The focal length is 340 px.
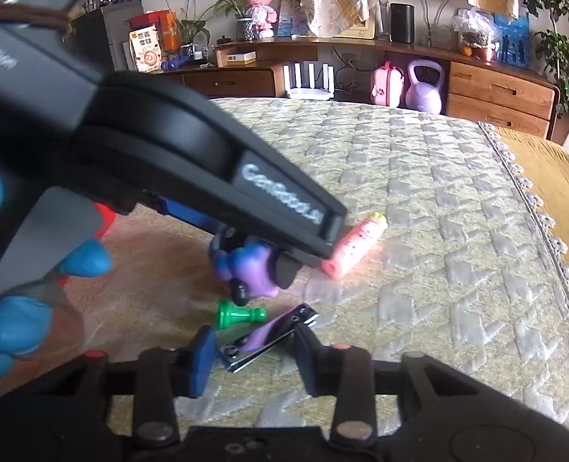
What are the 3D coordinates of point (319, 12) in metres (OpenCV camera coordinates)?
(0.200, -1.124, 1.480)

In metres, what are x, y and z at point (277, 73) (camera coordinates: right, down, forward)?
(-0.026, -0.809, 1.607)

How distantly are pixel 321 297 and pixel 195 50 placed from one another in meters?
2.192

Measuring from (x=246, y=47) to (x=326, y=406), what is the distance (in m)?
1.893

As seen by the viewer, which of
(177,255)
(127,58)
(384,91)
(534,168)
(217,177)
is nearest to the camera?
(217,177)

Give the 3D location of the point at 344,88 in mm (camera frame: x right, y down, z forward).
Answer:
(336, -781, 1730)

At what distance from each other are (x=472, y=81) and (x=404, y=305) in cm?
142.6

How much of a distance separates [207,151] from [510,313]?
19.6cm

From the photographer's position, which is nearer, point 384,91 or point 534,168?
point 534,168

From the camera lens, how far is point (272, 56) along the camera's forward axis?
1653 millimetres

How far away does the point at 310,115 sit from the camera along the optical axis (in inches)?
17.78

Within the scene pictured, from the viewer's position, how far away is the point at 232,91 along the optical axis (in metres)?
1.735

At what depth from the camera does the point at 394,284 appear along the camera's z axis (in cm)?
19.6

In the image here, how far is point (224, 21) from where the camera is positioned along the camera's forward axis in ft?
5.891

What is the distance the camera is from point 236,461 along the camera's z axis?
0.046 m

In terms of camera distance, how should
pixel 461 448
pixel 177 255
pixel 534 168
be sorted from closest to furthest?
1. pixel 461 448
2. pixel 177 255
3. pixel 534 168

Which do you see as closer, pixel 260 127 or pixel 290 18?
pixel 260 127

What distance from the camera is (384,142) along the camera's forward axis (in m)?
0.365

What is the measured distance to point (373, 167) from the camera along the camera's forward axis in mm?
318

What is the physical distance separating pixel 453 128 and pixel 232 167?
1.427 ft

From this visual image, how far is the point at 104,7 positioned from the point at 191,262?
2.384m

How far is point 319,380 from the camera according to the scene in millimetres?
91

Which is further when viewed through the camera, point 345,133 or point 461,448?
point 345,133
